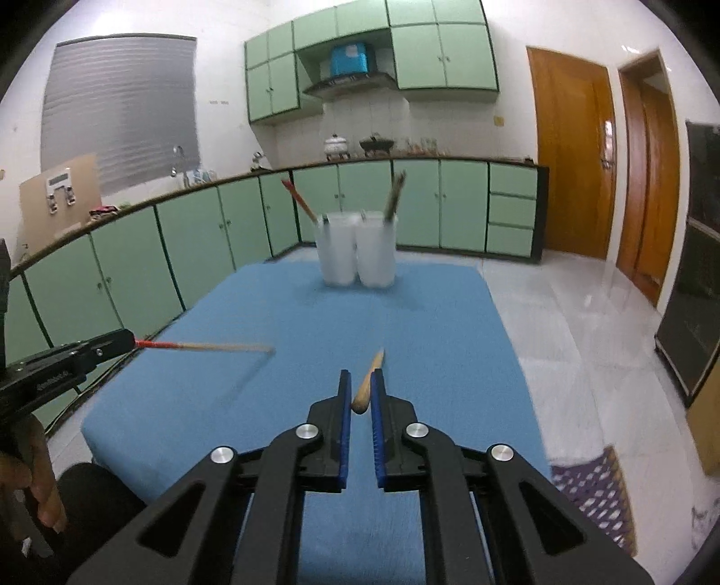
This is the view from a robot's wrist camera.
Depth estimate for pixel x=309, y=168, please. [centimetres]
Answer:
217.6 cm
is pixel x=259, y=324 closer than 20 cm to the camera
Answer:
no
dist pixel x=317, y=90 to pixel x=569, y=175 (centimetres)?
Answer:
239.7 cm
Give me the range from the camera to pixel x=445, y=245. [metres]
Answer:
2.091 m
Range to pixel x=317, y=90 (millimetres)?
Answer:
1861 mm
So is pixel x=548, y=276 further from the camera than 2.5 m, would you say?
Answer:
no
